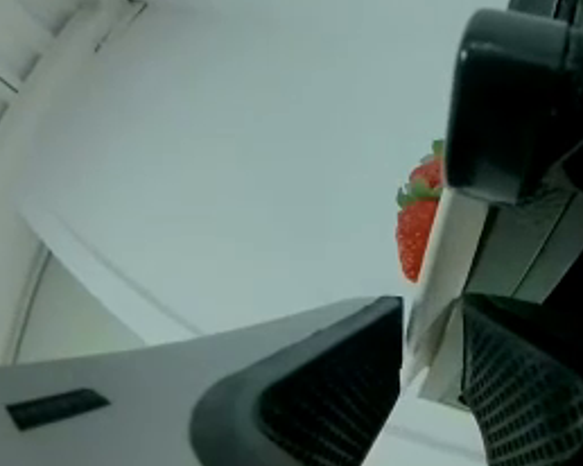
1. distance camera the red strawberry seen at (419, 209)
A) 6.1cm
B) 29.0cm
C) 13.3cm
C
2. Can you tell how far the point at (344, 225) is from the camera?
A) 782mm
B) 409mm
A
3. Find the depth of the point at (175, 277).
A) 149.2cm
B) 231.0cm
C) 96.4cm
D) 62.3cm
C
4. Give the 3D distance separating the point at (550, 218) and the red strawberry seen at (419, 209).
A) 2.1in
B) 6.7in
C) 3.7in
A
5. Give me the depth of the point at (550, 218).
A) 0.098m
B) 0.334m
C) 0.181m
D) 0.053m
A
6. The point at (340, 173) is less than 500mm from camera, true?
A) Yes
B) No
B
